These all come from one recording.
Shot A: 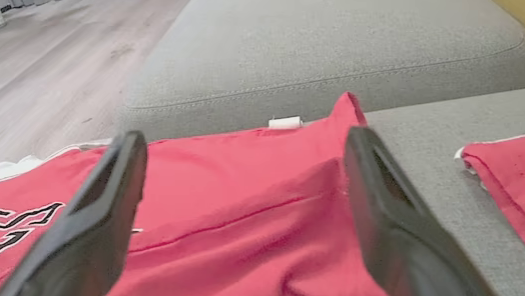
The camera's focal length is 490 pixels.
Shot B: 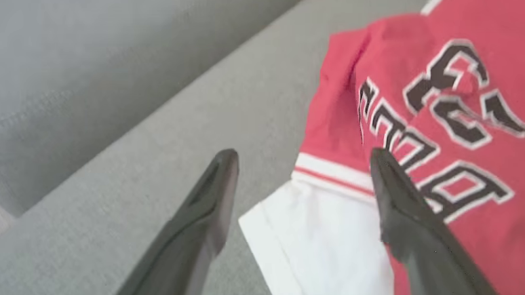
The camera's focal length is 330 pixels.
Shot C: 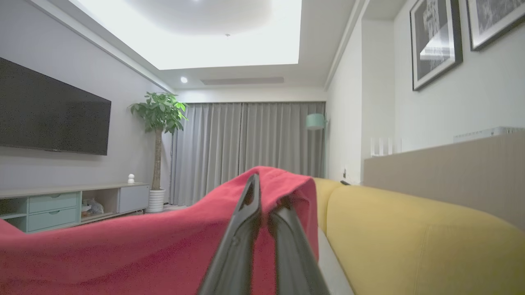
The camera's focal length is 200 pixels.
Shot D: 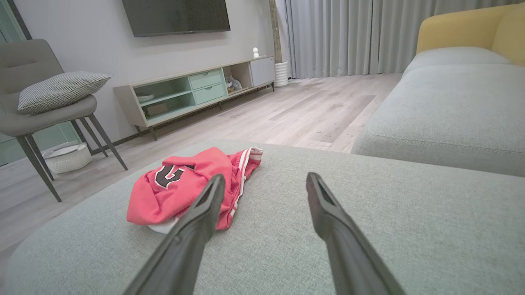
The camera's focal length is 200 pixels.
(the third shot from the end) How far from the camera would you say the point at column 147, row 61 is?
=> 44.7 centimetres
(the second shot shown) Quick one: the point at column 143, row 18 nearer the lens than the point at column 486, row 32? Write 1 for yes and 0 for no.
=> 0
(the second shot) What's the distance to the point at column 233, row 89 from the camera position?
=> 33.6 centimetres
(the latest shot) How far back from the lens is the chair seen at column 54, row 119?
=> 106.8 centimetres
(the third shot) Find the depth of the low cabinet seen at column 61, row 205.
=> 175.9 centimetres
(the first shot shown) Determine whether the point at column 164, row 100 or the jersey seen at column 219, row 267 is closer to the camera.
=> the jersey seen at column 219, row 267
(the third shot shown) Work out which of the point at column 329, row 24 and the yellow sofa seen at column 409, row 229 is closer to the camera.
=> the yellow sofa seen at column 409, row 229
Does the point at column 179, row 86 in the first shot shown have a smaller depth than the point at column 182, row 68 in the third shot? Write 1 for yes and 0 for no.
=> 1
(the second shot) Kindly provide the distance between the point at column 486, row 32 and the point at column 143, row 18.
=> 42.9 centimetres
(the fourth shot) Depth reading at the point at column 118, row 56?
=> 175.8 centimetres
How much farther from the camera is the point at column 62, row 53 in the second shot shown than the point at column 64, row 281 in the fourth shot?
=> 21.8 centimetres
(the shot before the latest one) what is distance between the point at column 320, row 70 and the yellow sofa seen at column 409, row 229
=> 310.1 centimetres
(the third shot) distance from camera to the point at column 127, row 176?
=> 292.8 centimetres
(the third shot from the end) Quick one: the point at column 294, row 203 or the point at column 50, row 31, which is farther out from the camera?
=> the point at column 50, row 31
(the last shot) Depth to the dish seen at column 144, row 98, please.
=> 179.0 centimetres
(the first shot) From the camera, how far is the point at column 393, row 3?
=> 68.7 centimetres
